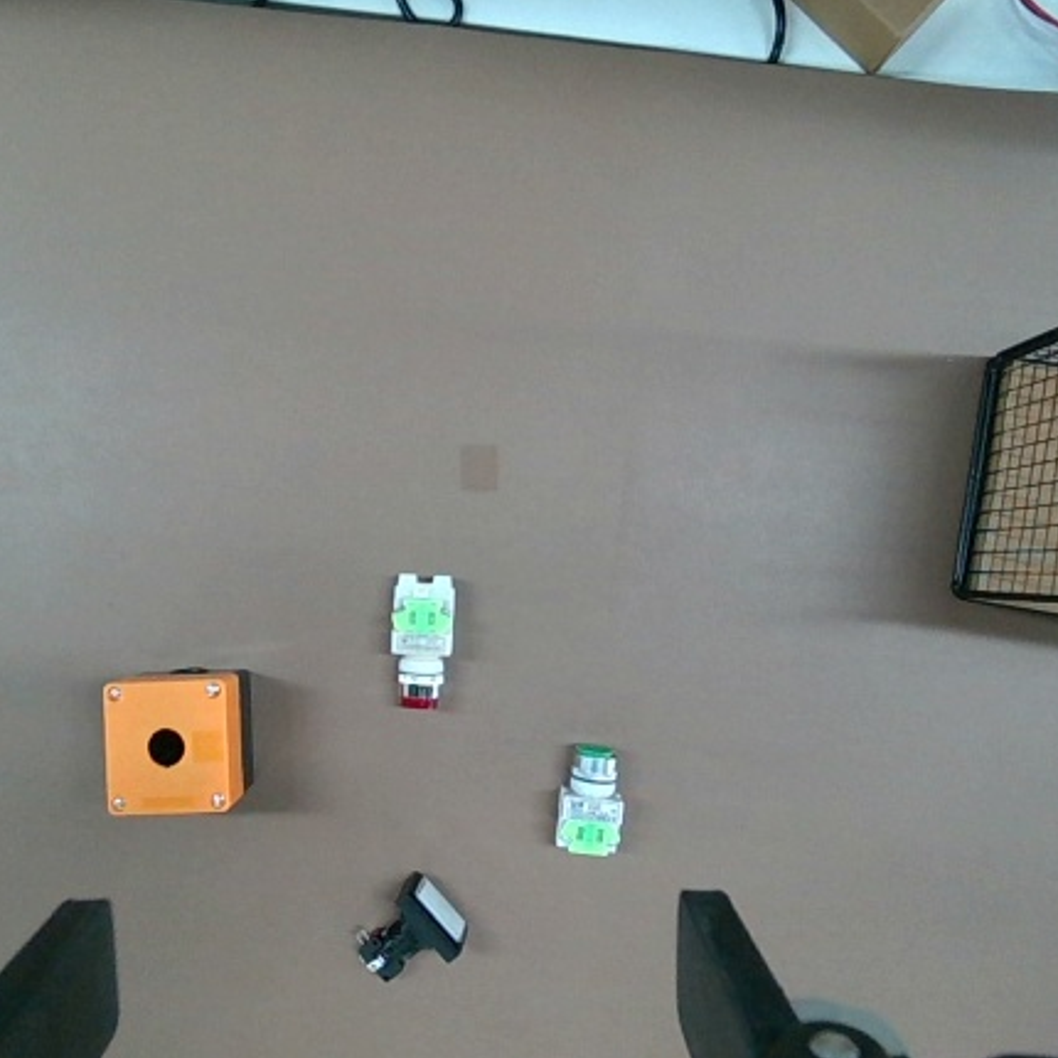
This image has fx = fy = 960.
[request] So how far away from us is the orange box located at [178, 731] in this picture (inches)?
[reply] 21.6in
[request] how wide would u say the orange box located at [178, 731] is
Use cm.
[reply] 8.2cm
